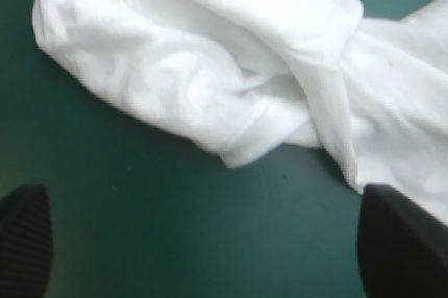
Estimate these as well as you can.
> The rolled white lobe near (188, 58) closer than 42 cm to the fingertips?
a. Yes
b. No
a.
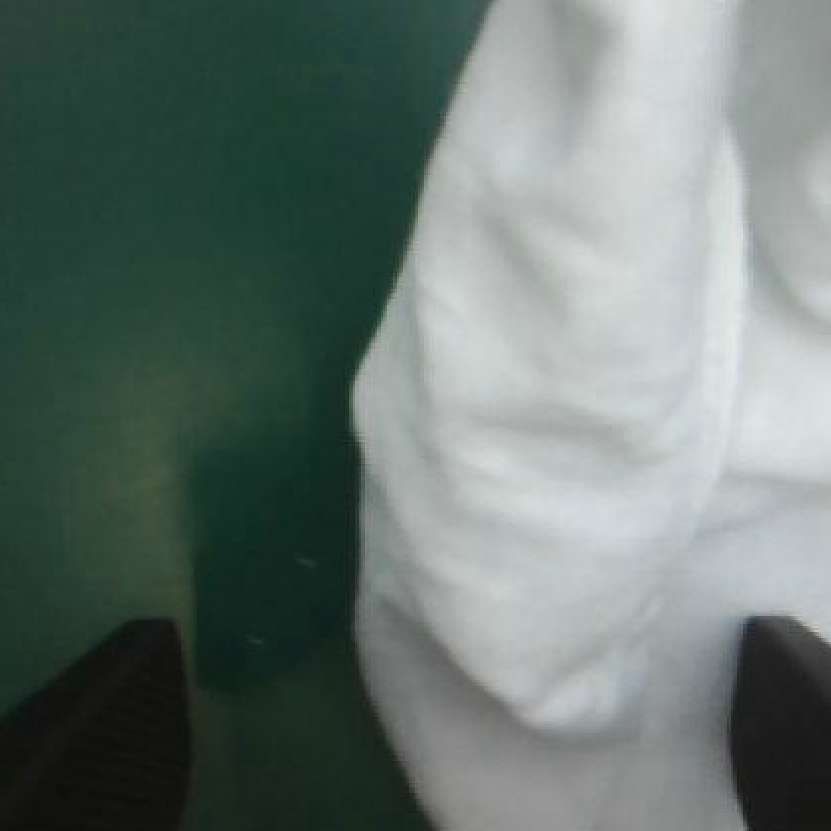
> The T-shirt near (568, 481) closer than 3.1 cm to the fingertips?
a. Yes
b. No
b.
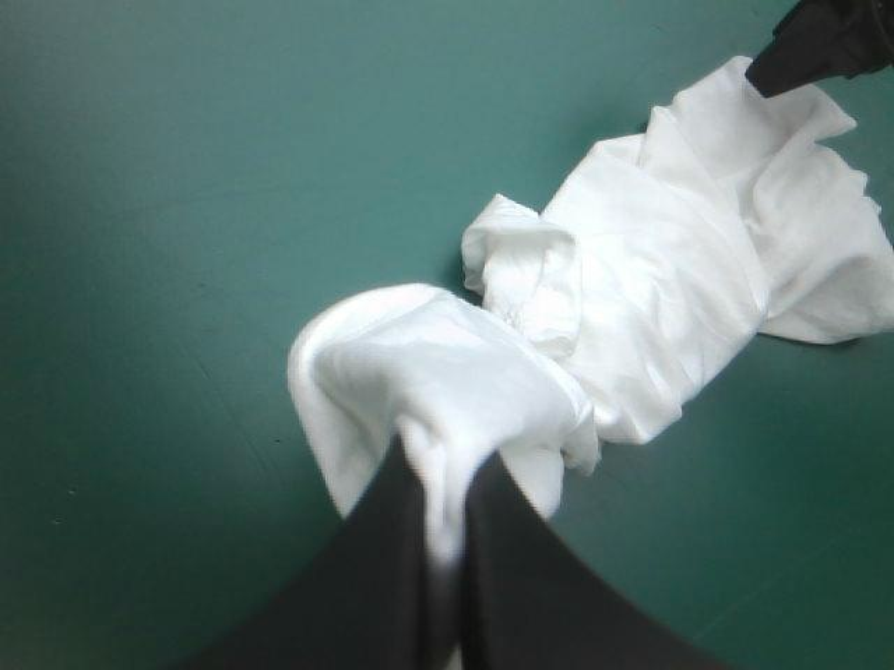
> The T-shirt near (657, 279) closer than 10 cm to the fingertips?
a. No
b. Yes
a.
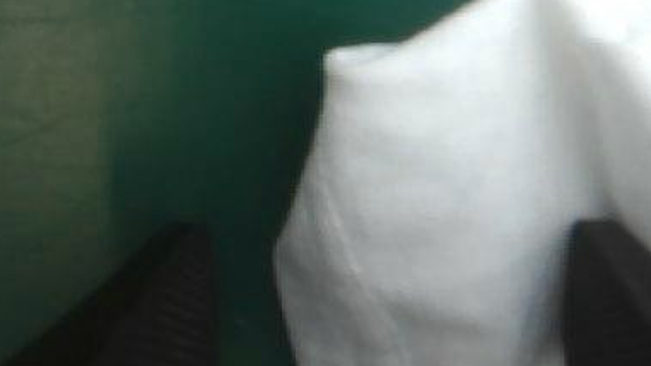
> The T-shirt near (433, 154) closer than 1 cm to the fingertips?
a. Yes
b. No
b.
